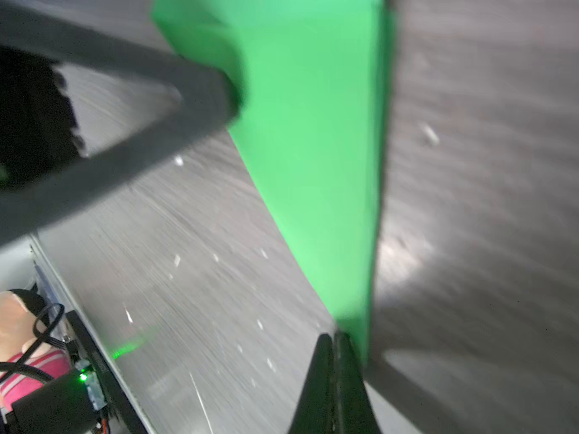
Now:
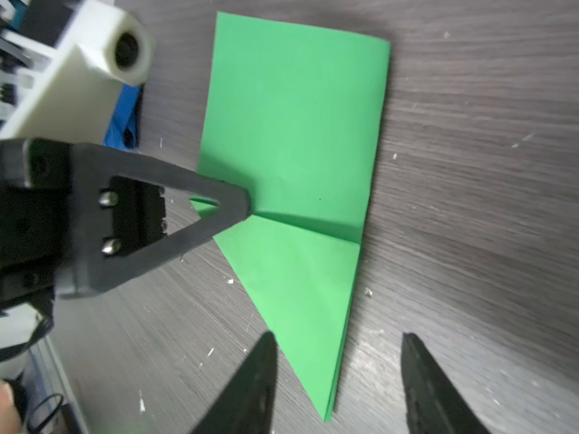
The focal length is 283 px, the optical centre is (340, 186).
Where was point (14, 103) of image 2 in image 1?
out of view
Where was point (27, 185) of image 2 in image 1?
out of view
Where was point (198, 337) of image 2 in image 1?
[160, 242]
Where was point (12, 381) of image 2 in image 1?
[23, 291]
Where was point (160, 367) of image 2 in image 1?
[133, 278]
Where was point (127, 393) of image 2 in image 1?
[113, 304]
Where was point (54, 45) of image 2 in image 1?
out of view
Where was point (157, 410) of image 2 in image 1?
[142, 323]
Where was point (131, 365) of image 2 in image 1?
[108, 276]
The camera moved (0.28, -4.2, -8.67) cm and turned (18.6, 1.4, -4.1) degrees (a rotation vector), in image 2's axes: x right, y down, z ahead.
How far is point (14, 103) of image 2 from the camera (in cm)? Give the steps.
In image 1: out of view, so can't triangulate
Depth by eye ~ 13.1 cm
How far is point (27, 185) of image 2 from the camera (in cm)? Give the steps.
In image 1: out of view, so can't triangulate
Depth by eye ~ 10.8 cm
